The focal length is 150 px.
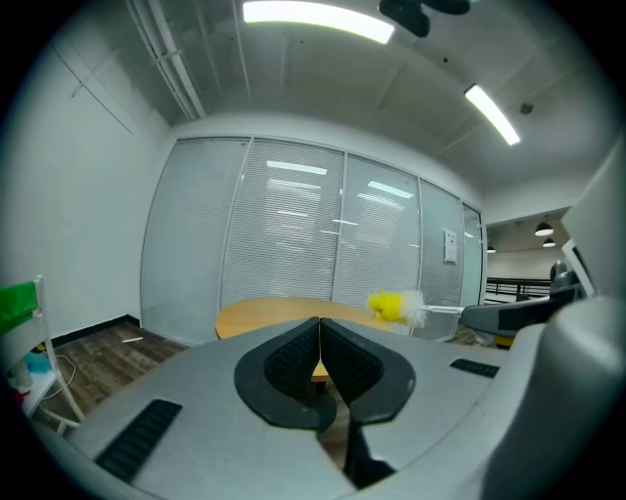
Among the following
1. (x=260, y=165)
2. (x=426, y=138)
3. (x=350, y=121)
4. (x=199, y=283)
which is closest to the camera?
(x=199, y=283)

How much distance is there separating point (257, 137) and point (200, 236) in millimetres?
1193

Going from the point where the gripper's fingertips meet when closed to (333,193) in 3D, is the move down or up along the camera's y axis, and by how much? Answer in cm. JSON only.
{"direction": "up", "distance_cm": 60.4}

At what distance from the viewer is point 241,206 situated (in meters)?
1.261

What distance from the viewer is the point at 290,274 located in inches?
50.94

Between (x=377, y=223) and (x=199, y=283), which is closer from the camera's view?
(x=199, y=283)

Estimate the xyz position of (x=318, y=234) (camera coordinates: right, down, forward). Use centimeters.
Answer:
(3.2, -12.8, 136.2)

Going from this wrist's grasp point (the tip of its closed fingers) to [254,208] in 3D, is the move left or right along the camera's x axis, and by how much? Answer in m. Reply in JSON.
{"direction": "left", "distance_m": 0.564}

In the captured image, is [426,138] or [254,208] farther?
[426,138]

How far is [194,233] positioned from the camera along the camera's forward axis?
3.829ft

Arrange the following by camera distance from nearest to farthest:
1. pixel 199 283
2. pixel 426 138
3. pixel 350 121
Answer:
pixel 199 283
pixel 350 121
pixel 426 138

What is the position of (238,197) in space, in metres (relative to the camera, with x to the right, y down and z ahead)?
(-0.725, -0.482, 1.261)

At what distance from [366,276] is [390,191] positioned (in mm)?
1018

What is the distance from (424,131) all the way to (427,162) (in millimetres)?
733

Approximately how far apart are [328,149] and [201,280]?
6.090 ft

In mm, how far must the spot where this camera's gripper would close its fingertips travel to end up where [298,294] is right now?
1244

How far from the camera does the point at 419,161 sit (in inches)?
65.60

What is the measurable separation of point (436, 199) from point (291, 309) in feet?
7.469

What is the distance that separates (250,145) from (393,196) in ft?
5.511

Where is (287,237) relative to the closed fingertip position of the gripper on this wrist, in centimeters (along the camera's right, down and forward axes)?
(-26.0, -15.1, 120.2)

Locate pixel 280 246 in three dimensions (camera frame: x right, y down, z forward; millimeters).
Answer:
(-311, -18, 1297)

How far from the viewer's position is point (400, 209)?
1.536 m

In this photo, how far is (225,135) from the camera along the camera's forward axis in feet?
4.076

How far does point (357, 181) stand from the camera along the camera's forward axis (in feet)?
4.840

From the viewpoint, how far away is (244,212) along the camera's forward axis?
1263 millimetres

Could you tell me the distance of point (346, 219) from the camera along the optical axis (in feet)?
4.646
